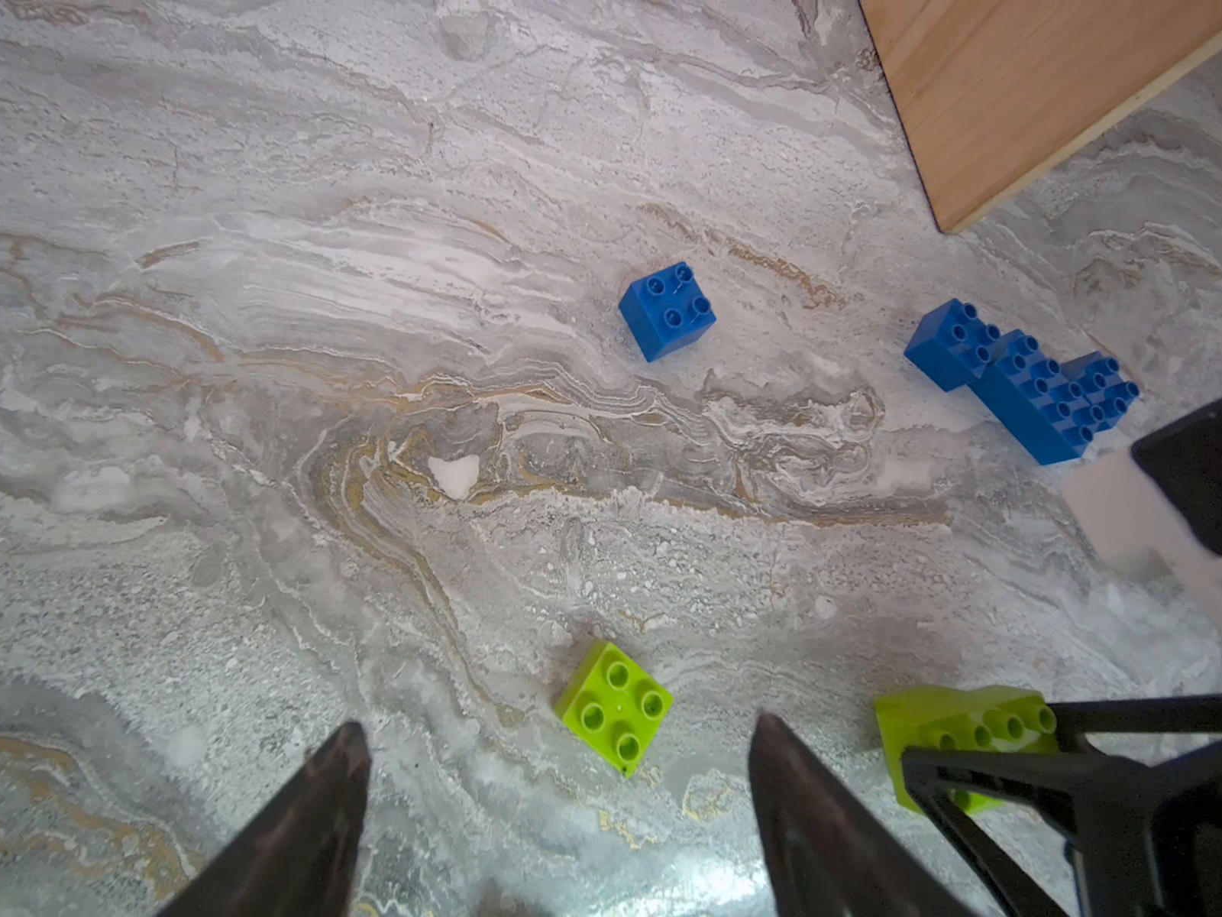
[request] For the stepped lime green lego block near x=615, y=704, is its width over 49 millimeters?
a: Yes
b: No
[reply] b
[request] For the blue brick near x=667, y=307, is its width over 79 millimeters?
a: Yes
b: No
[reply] b
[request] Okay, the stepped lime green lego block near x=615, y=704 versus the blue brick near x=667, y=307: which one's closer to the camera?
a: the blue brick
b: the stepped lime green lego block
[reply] b
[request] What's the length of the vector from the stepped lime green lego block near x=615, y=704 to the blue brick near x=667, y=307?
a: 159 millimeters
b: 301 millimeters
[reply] a
